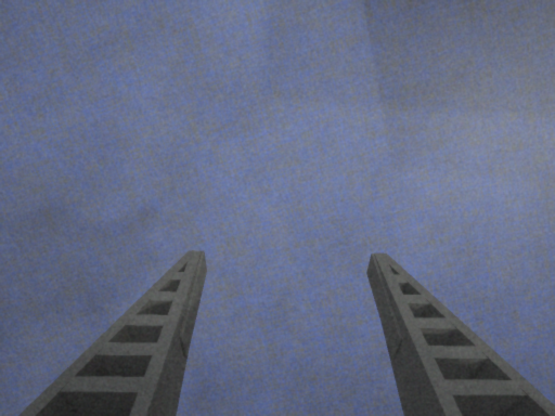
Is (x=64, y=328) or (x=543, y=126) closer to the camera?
(x=543, y=126)

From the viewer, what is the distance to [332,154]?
0.226m

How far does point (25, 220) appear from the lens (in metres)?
0.254

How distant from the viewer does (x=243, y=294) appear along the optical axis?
0.252 metres

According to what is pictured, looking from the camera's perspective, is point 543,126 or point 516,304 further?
point 516,304

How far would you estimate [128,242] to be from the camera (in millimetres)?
251

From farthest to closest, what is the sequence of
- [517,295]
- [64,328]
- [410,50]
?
[64,328] > [517,295] > [410,50]

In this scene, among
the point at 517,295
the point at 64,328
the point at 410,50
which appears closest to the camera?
the point at 410,50

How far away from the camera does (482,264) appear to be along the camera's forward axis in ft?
0.766

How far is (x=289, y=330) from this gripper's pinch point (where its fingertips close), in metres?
0.175

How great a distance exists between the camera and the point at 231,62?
21.9 cm

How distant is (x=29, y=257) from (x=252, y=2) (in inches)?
9.61

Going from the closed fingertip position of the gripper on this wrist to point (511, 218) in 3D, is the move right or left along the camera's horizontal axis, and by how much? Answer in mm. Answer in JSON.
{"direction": "right", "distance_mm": 152}

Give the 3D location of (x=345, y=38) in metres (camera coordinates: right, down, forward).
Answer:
(0.042, -0.105, 0.211)

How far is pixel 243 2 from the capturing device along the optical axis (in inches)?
8.32

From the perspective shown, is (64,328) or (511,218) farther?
(64,328)

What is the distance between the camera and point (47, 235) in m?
0.255

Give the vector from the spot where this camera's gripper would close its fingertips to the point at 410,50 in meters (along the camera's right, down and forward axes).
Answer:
(0.079, -0.113, 0.111)

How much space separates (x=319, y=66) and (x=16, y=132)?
21.5 centimetres

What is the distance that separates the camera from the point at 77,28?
22.3 centimetres

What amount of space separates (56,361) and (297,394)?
0.197 m

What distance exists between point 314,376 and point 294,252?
101mm

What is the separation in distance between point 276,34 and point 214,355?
0.235 m

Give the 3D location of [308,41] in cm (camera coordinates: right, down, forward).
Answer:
(1.9, -10.4, 21.3)

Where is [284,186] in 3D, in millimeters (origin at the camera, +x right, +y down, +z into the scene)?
(5, -14, 233)

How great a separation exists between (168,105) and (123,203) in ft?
0.254

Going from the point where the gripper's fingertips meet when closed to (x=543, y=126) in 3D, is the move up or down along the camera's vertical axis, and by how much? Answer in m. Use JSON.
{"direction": "up", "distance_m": 0.067}
